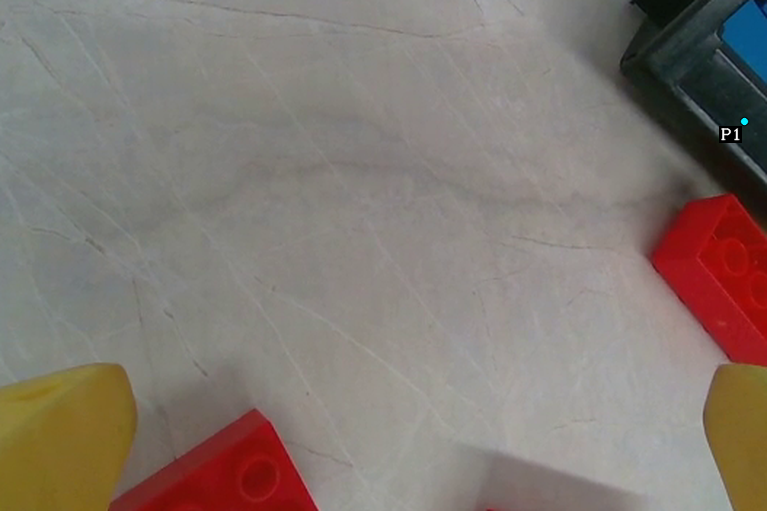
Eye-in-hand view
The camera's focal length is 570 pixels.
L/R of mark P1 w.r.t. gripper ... right
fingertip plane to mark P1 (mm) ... 106
